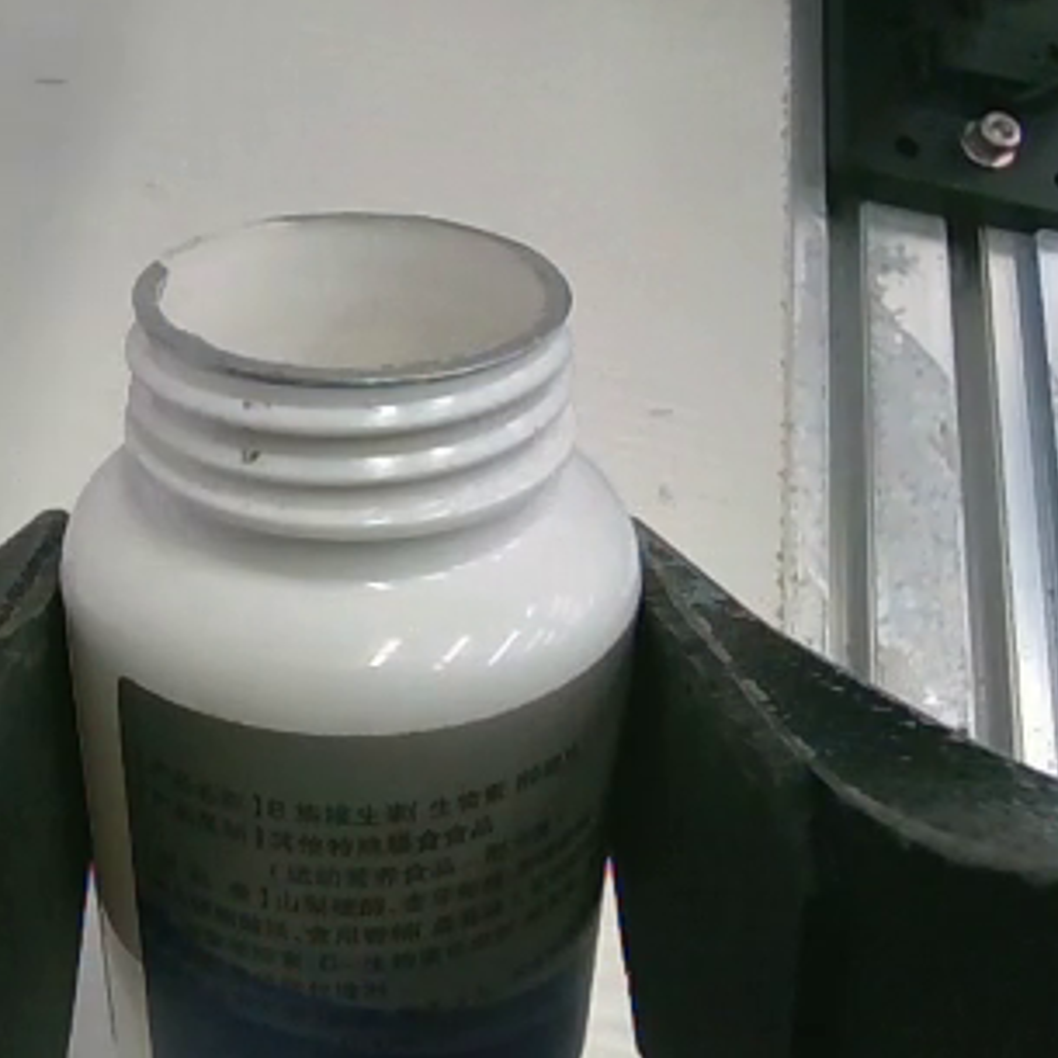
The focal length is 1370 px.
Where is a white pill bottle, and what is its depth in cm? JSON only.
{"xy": [348, 570], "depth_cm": 10.1}
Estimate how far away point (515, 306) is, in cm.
10.8
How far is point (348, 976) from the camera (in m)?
0.109
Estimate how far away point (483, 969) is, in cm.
11.2
